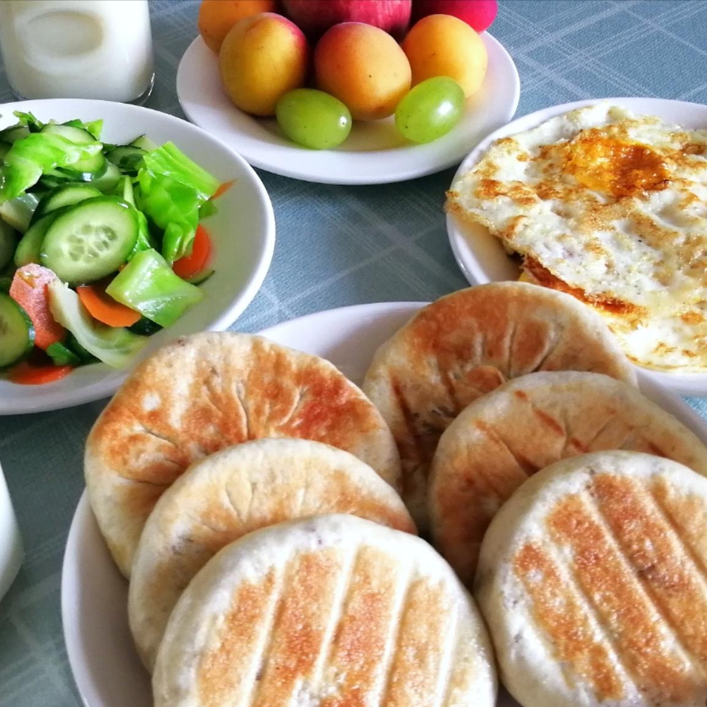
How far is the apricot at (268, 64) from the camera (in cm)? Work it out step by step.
Edges: (265, 12), (265, 117)
True size ≈ 5.4 cm
Size in the image = 117 - 12 = 105 px
Focal length ≈ 950 px
Depth = focal length · true size / size in the image = 950 · 5.4 / 105 = 48.9 cm
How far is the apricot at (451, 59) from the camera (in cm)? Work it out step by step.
Edges: (404, 51), (487, 51)
True size ≈ 4.4 cm
Size in the image = 487 - 404 = 83 px
Depth = focal length · true size / size in the image = 950 · 4.4 / 83 = 50.4 cm
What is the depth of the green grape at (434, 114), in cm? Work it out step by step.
Edges: (395, 110), (464, 110)
True size ≈ 3.4 cm
Size in the image = 464 - 395 = 69 px
Depth = focal length · true size / size in the image = 950 · 3.4 / 69 = 46.8 cm
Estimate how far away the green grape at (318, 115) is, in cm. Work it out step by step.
Edges: (276, 119), (352, 119)
True size ≈ 3.8 cm
Size in the image = 352 - 276 = 76 px
Depth = focal length · true size / size in the image = 950 · 3.8 / 76 = 47.5 cm
